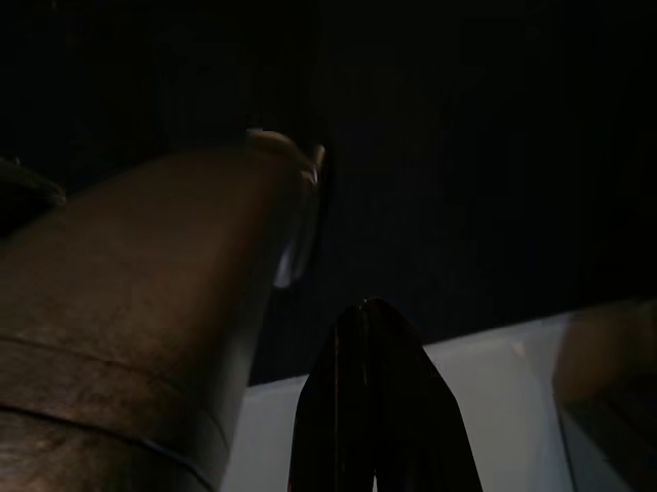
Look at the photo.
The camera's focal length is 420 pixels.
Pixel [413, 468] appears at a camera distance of 6.5 centimeters.
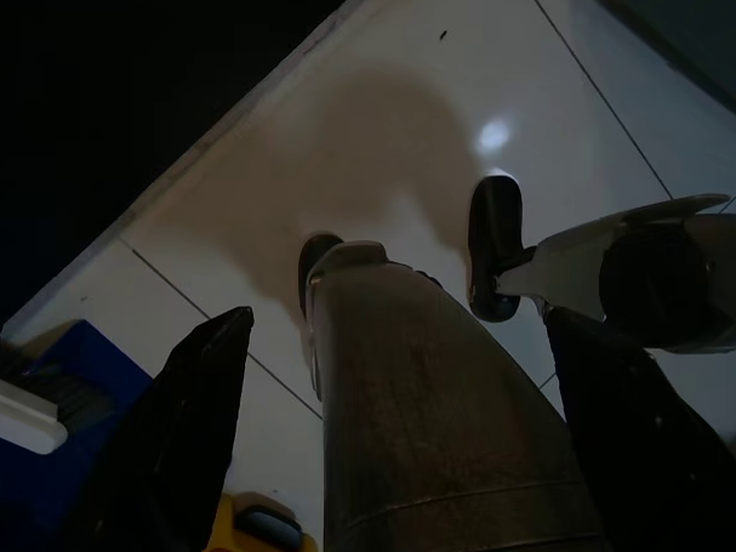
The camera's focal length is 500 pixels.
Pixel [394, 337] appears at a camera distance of 14.6 centimeters.
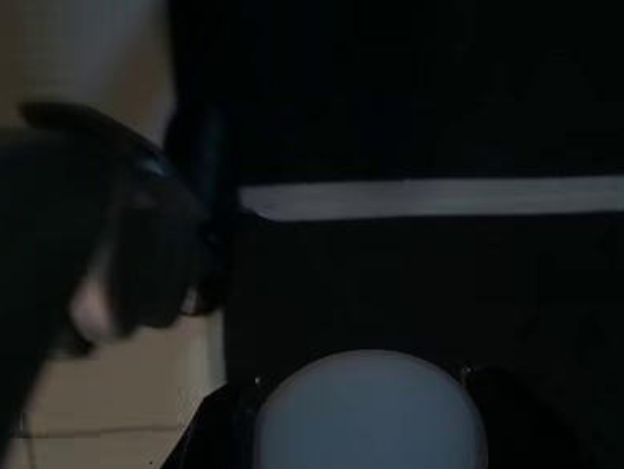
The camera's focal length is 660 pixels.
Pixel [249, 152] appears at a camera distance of 57.1 centimeters.
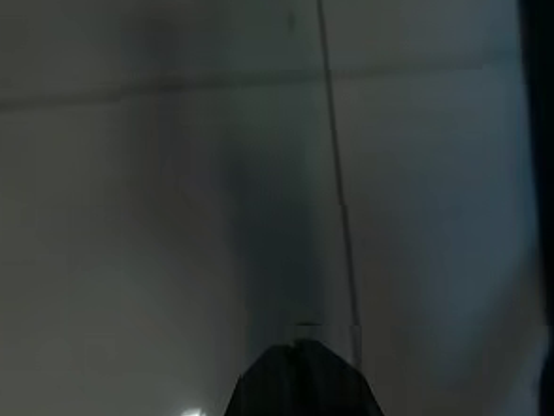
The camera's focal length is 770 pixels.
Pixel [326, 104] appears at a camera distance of 69.1 centimeters.
